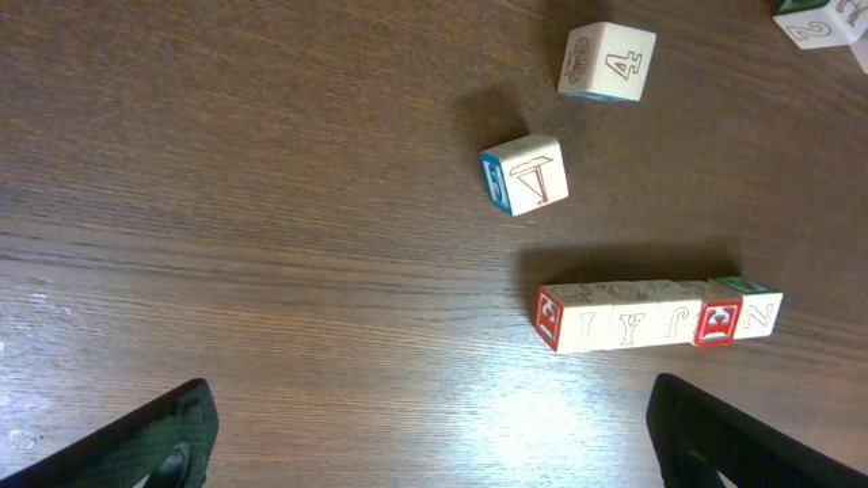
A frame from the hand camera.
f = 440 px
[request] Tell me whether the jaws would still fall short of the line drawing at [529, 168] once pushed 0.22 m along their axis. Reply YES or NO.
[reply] NO
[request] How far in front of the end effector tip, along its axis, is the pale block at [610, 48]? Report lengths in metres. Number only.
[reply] 0.15
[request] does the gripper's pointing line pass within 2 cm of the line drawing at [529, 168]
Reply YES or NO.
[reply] NO
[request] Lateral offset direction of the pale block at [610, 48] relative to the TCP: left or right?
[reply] right
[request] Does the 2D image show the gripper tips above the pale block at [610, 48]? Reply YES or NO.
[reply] NO
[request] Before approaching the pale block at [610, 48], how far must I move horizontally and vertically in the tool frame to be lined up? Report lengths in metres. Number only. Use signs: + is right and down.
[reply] 0.08, -0.06
